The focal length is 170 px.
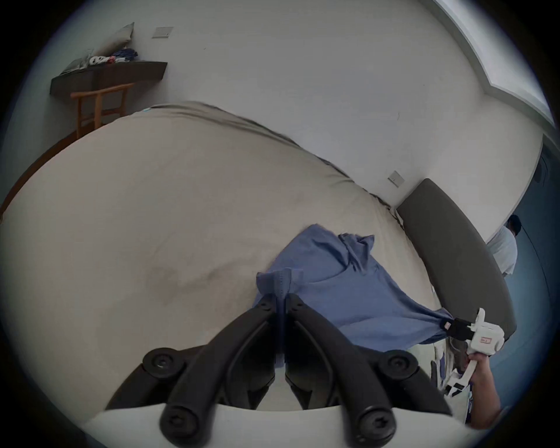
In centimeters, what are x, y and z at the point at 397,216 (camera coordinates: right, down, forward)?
(105.3, -7.1, 125.6)

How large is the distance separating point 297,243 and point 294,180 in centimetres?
33.2

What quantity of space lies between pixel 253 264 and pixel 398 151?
1382 millimetres

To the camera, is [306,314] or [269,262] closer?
[306,314]

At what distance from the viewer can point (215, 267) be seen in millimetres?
262

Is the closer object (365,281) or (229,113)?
(365,281)

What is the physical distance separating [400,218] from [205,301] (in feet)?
5.166

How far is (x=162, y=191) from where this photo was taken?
298 millimetres

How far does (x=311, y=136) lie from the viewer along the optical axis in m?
1.023

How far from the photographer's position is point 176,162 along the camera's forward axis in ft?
1.234

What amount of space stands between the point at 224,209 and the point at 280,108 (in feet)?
2.973

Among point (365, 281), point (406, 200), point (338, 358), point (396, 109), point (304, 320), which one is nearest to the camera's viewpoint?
point (338, 358)

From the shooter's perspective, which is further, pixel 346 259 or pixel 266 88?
pixel 266 88

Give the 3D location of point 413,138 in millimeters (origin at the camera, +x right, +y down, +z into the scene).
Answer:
(1049, -681, 909)

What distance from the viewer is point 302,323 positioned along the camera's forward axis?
73 millimetres

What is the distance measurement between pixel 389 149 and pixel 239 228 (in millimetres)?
1293

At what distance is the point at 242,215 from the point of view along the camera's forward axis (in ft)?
1.222

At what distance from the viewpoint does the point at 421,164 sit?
3.421ft

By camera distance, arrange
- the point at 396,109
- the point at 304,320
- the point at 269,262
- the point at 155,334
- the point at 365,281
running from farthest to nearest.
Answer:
1. the point at 396,109
2. the point at 365,281
3. the point at 269,262
4. the point at 155,334
5. the point at 304,320

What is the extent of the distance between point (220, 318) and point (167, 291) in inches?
3.50

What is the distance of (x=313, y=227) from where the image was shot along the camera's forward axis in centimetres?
46.4

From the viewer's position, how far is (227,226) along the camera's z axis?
1.084ft

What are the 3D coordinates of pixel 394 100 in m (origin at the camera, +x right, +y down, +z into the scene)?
(0.796, -0.862, 0.750)
